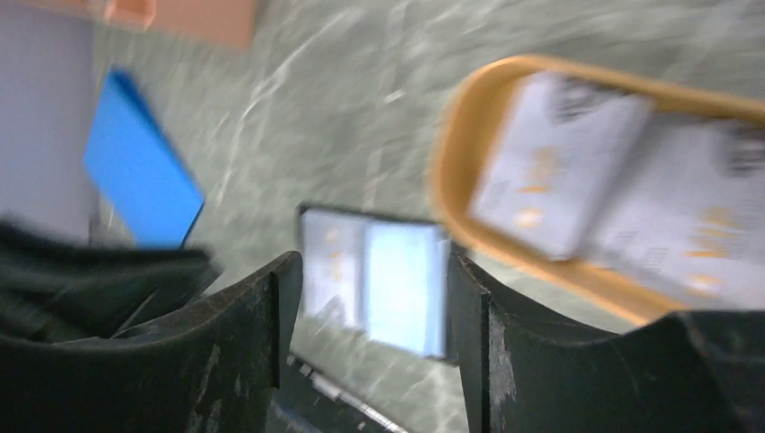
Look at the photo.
how far in front of the tool tip is the orange tray at (x=449, y=172), along the approach
Measure in centimetres. Answer in JSON.
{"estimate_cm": 8.7}
Which way should the end effector shift to line up with the orange tray at (x=449, y=172), left or right? Answer in JSON.
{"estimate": "right"}
